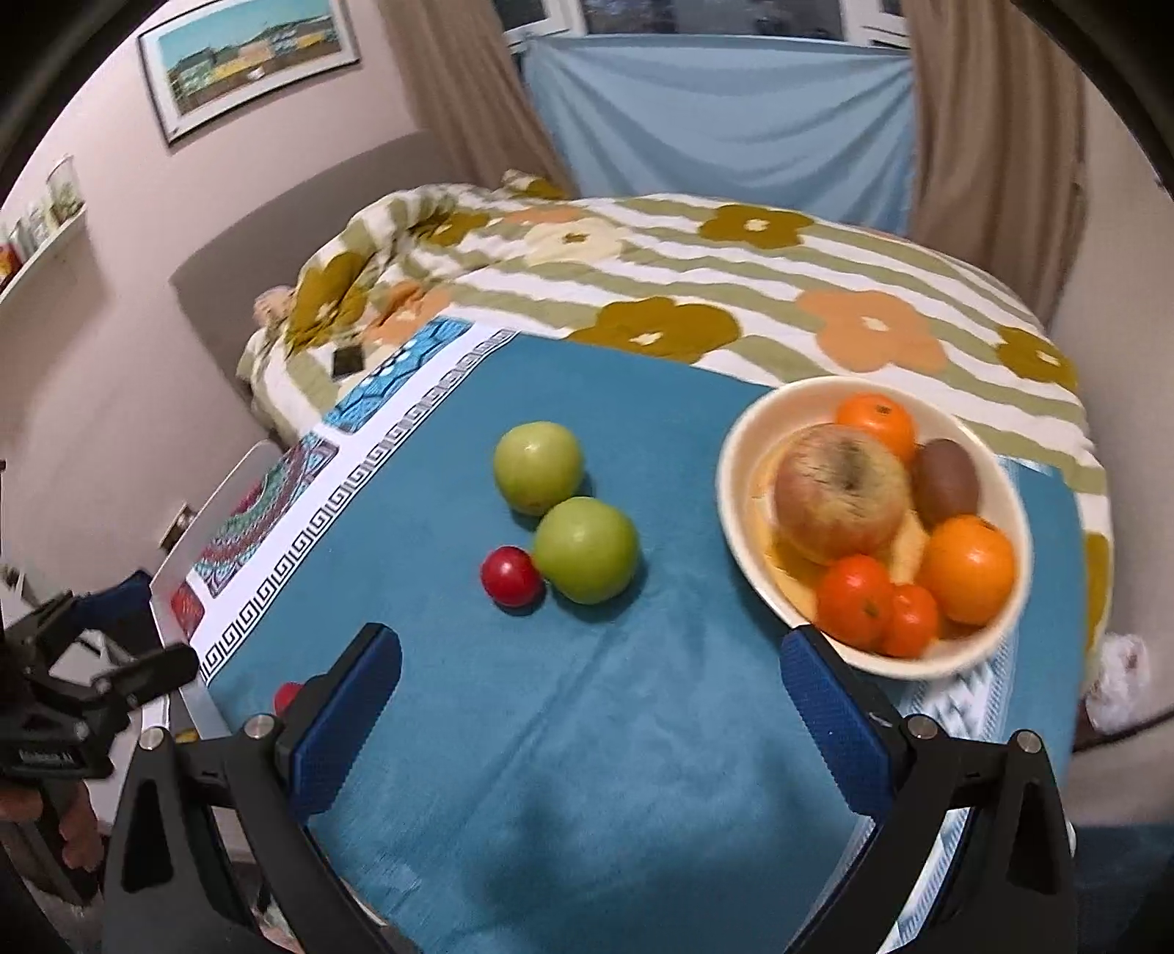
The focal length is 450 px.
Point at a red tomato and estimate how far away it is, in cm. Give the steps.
Position in the image: (511, 577)
Endpoints: (494, 550), (526, 607)
Size in the image = sqrt((526 - 494)**2 + (607 - 550)**2) = 65 px
Physical size ~ 3.5 cm
Distance = focal length * physical size / size in the image = 450 * 3.5 / 65 = 24.2 cm
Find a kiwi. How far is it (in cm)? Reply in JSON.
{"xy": [948, 481], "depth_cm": 19.5}
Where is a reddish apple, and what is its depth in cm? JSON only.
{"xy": [841, 487], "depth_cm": 17.8}
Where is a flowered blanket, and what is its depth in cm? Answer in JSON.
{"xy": [660, 279], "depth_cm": 80.9}
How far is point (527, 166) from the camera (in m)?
1.38
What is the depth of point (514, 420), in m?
0.34
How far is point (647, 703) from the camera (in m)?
0.20
